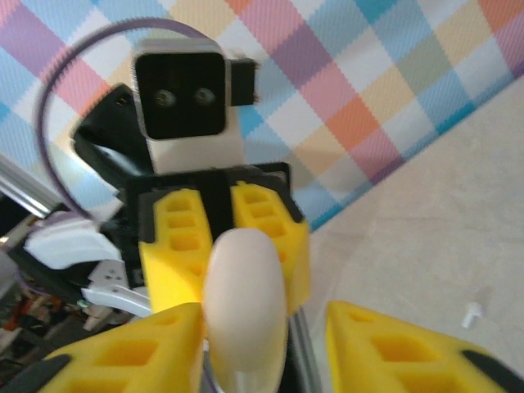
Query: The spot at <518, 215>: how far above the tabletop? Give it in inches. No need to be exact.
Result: It's 0 inches up.
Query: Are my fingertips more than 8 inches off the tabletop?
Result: Yes.
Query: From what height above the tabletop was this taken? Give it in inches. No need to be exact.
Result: The camera is at 16 inches.
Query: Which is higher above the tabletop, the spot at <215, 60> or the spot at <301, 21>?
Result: The spot at <215, 60> is higher.
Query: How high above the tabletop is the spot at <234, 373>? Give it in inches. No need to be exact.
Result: It's 13 inches up.
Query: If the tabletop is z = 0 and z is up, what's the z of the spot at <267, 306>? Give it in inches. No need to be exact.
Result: It's 14 inches up.
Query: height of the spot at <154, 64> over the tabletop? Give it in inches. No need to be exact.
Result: Its height is 16 inches.
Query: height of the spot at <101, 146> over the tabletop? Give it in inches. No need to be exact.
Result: It's 16 inches up.
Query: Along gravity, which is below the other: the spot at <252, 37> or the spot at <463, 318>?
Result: The spot at <463, 318> is lower.
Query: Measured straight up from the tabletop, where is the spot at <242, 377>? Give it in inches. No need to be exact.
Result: It's 13 inches up.
